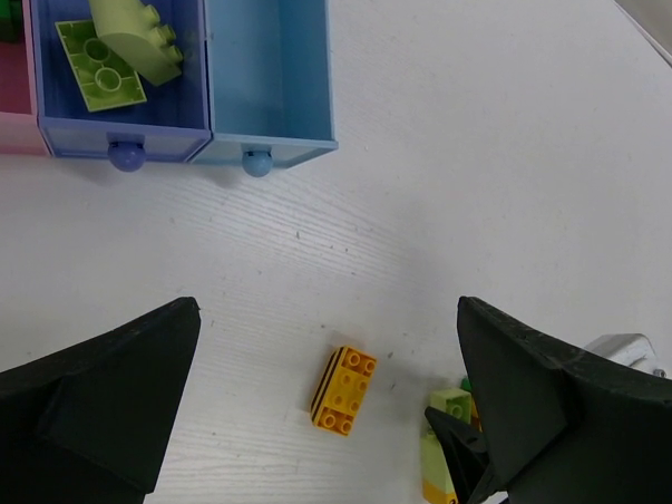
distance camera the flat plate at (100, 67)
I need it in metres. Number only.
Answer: 0.245
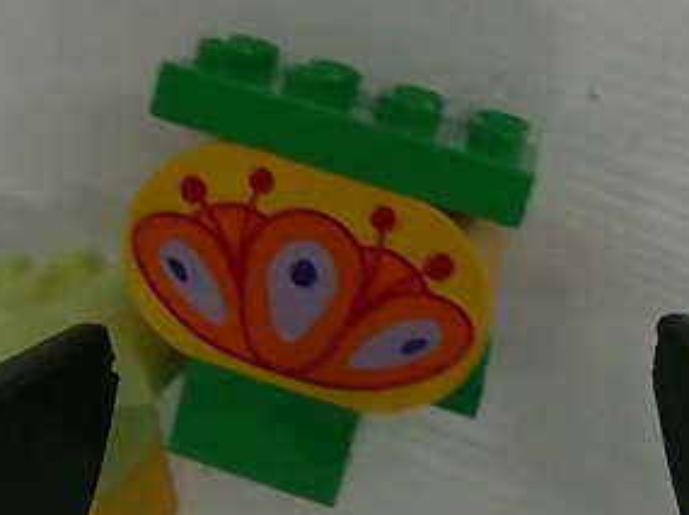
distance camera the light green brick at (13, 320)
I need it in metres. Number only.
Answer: 0.173
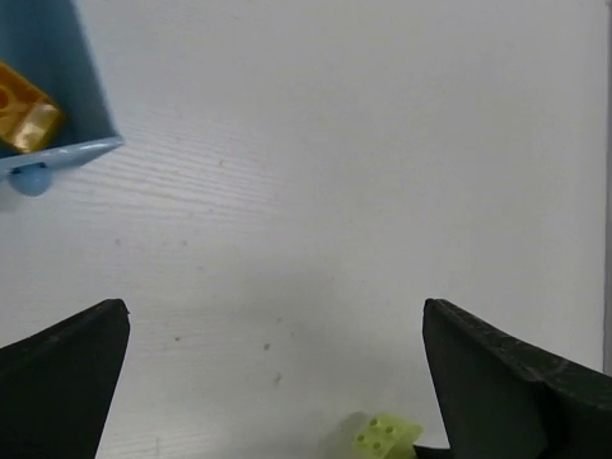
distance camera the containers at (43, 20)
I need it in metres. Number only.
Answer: 0.261
